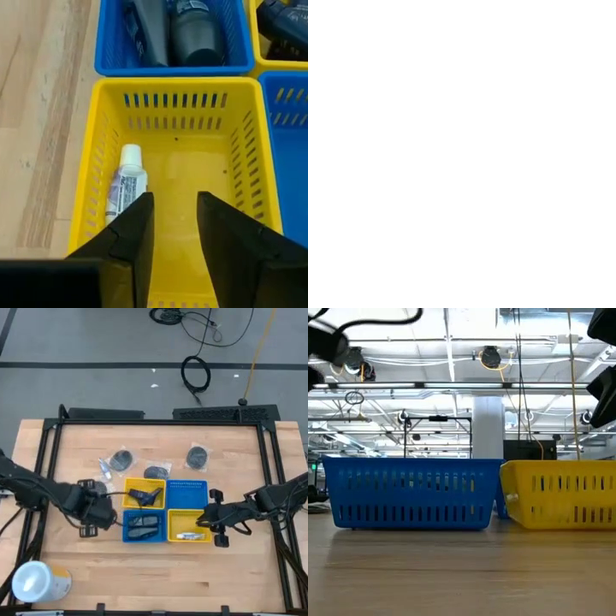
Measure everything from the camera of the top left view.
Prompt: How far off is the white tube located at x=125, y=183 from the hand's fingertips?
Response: I'd put it at 8.6 centimeters.

